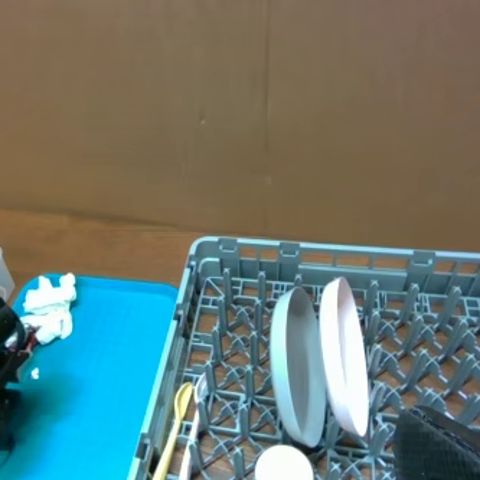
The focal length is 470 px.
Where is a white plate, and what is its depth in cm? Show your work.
Pixel: (296, 303)
Edge pixels: (288, 292), (306, 446)
Size in pixels = √((306 − 288)² + (446 − 292)²) = 155 px
Physical size ≈ 16.8 cm
Depth = focal length × physical size / size in pixels = 470 × 16.8 / 155 = 50.9 cm
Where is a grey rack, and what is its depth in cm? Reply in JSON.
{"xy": [474, 355], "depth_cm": 63.6}
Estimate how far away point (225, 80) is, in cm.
66.9
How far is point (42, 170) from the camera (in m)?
0.934
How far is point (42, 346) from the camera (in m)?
0.766
